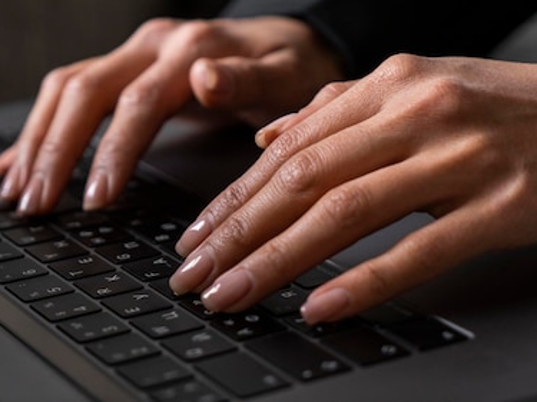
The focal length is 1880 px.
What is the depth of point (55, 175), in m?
0.638
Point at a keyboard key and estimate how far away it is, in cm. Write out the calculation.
Position in the image: (298, 356)
Opposite edges: (248, 344), (348, 369)
Size in the image = √((348 - 248)² + (369 - 344)²) = 103 px
Actual size ≈ 2.7 cm
Depth = focal length · actual size / size in the image = 1880 · 2.7 / 103 = 49.3 cm
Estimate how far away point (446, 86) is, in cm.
54.5
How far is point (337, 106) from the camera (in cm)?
55.9
